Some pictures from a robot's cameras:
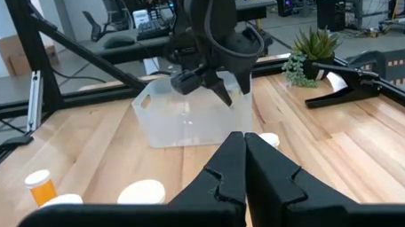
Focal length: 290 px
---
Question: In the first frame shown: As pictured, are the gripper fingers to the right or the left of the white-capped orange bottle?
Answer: right

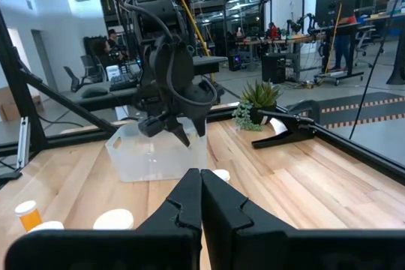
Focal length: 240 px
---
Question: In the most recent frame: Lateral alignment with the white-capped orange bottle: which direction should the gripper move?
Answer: left

